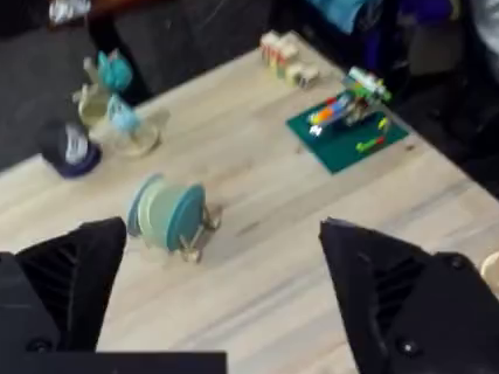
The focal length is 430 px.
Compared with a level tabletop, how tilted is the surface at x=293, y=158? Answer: 0°.
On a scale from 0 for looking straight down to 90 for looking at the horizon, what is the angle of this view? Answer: 38°.
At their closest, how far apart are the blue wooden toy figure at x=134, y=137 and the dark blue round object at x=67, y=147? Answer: 29 mm.
